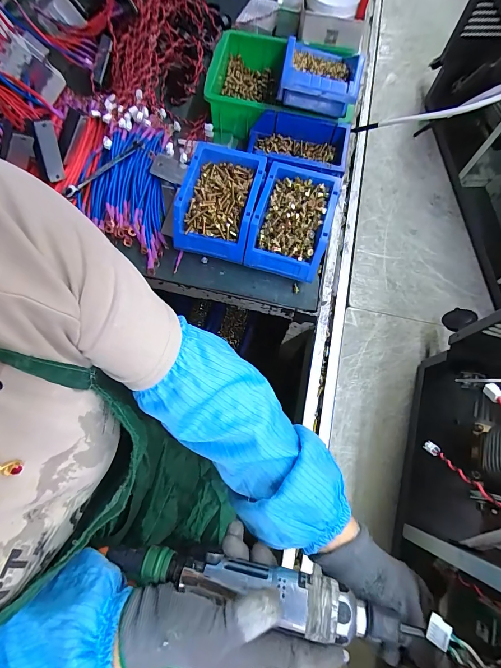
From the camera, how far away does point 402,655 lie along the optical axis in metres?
0.269

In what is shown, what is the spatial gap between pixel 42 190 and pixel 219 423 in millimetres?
216

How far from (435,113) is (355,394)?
1.421 ft

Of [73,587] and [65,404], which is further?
[73,587]

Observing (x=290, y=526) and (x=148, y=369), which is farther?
(x=290, y=526)

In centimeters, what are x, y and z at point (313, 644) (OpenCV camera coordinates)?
(4.9, 24.3, 24.6)

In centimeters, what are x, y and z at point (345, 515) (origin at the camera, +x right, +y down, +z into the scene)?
(9.0, 17.2, 29.9)

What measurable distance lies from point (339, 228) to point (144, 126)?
1.209ft

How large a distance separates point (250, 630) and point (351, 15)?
803mm

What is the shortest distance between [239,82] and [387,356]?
55.5 centimetres

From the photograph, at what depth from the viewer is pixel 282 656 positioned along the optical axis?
243 millimetres

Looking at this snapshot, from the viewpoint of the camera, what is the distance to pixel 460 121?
0.585 metres

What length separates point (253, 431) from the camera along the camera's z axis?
0.919 ft

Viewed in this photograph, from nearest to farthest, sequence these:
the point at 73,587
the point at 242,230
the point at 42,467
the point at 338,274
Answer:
1. the point at 42,467
2. the point at 73,587
3. the point at 242,230
4. the point at 338,274

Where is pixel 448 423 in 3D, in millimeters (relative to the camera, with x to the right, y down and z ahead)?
(276, 125, 440)

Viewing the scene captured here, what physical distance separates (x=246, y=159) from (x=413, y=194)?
31.5cm

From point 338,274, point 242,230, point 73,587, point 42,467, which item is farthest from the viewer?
point 338,274

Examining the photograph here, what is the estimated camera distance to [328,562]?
0.953 feet

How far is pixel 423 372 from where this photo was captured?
1.483 feet

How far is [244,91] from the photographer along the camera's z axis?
579 millimetres

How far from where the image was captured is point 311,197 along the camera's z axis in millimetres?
462

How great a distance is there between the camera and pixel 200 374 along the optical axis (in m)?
0.266

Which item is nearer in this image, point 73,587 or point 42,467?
point 42,467
